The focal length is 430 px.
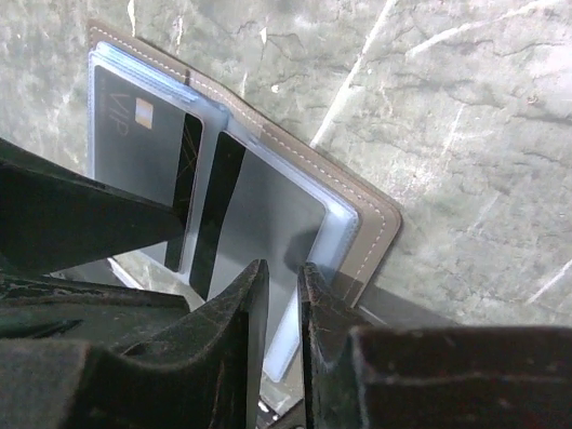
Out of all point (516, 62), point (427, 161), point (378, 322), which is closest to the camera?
point (516, 62)

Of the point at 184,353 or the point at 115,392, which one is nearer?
the point at 115,392

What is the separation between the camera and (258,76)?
0.491 feet

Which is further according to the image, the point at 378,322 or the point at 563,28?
the point at 378,322

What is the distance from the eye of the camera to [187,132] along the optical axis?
0.168 metres

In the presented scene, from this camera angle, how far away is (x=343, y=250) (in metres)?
0.140

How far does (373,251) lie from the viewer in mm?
135

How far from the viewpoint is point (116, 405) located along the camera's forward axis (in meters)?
0.039

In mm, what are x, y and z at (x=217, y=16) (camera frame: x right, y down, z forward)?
(-25, -72, 155)

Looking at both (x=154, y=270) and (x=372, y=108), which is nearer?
(x=372, y=108)

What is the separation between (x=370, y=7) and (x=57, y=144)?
0.262m

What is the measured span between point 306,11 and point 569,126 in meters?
0.080

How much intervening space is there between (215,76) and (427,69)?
0.087 meters

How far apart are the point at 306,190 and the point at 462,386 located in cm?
11.2

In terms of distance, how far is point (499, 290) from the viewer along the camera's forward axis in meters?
0.111

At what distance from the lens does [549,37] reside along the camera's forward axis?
88 millimetres

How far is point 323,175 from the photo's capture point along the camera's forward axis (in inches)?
5.45

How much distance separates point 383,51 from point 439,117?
24 millimetres

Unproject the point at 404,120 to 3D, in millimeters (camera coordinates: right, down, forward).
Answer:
(33, -26, 116)

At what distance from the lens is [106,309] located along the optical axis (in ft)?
0.431

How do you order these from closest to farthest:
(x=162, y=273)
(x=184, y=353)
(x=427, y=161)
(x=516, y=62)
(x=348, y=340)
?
(x=348, y=340)
(x=184, y=353)
(x=516, y=62)
(x=427, y=161)
(x=162, y=273)

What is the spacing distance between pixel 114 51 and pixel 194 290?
0.374ft

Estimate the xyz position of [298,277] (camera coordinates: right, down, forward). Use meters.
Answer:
(0.004, 0.020, 0.137)
